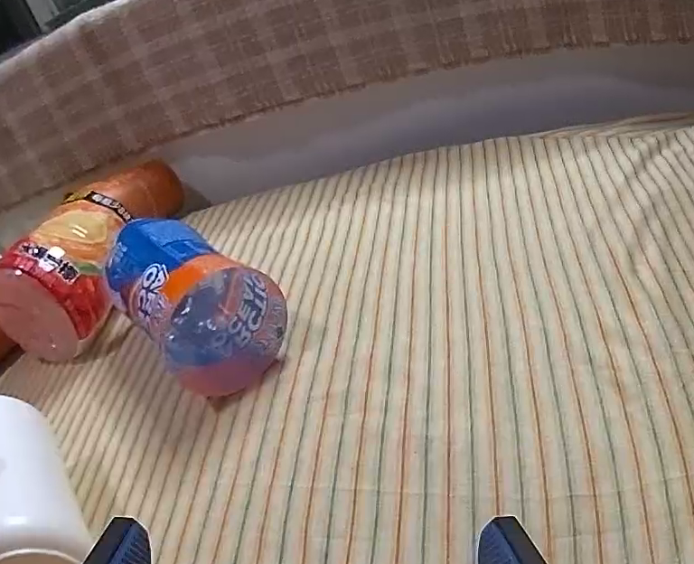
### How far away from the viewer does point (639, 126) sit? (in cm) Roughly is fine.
37 centimeters.

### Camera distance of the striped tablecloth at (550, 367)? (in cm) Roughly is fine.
23 centimeters.

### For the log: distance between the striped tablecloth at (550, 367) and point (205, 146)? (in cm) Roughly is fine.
34 centimeters.

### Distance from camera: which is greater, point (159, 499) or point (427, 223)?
Point (427, 223).

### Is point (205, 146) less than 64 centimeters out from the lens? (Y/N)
Y.

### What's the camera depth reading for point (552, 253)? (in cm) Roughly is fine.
29 centimeters.

